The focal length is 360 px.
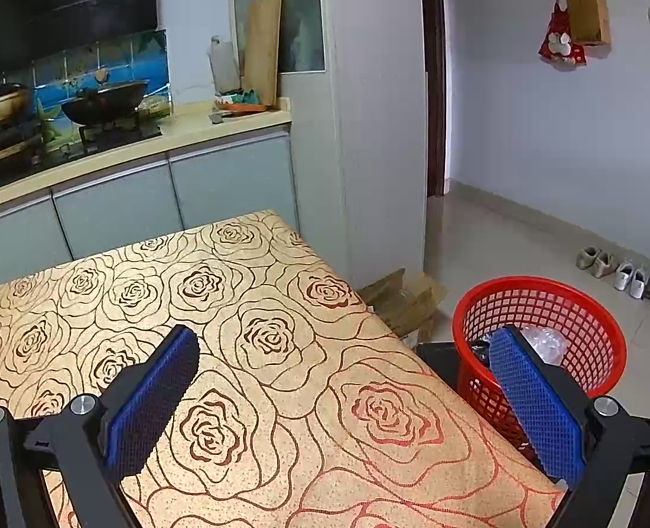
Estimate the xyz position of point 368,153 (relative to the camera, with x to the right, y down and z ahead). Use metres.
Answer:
(0.114, -0.289, 0.926)

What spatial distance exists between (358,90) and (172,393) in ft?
2.872

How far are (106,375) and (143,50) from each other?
136.3 centimetres

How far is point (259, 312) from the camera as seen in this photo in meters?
0.403

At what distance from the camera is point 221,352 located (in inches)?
13.78

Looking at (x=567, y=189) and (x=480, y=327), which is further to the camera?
(x=567, y=189)

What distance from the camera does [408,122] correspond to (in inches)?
37.17

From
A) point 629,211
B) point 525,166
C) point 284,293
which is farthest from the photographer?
point 525,166

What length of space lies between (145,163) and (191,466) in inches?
34.36

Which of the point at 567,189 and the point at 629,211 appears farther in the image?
the point at 567,189

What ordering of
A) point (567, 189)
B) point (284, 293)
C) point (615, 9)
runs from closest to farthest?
point (284, 293)
point (615, 9)
point (567, 189)

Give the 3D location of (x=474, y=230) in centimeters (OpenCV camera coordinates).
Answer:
(83.2, -17.9, 190.8)

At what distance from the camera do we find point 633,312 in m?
1.142

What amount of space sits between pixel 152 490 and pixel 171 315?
0.225m

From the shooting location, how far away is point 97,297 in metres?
0.437

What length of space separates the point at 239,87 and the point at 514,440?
4.690 feet

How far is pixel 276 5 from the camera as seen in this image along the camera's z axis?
873 millimetres

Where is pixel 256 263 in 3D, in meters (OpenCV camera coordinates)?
(-0.093, 0.000, 0.490)

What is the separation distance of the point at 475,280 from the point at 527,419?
5.116ft

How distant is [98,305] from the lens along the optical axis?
0.424 m

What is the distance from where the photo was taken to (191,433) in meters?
0.267

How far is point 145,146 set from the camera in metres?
0.872
